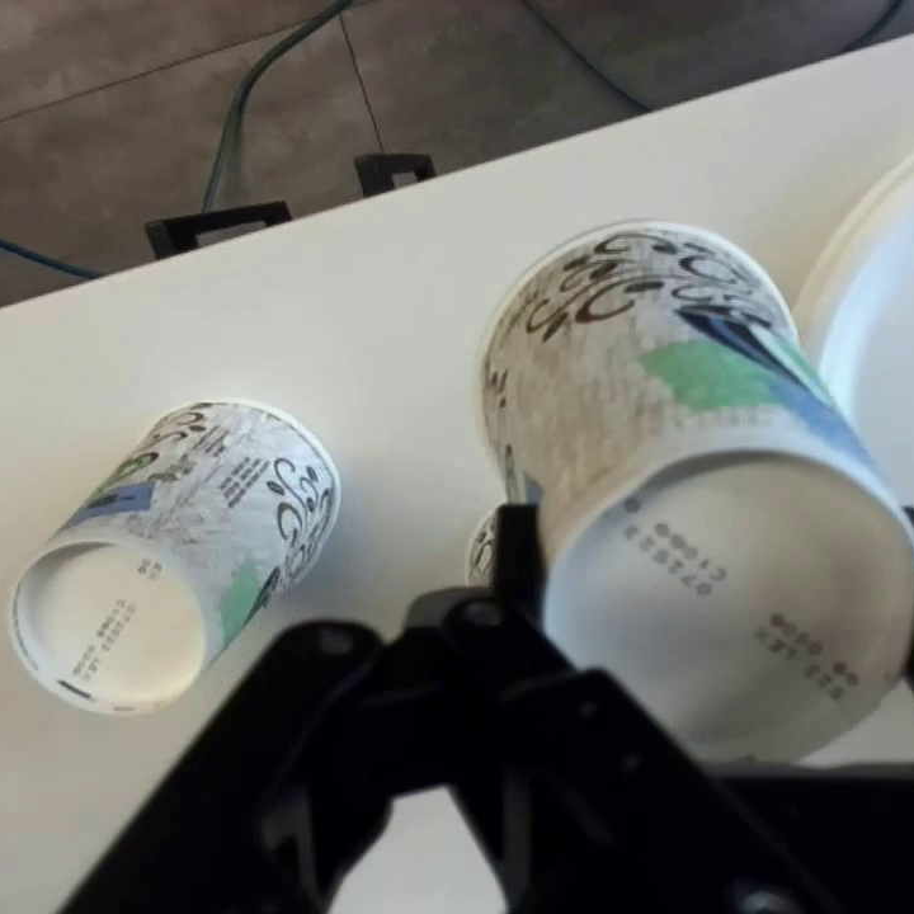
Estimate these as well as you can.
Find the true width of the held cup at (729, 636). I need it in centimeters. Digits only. 5.6
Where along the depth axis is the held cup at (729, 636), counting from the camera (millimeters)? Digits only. 149
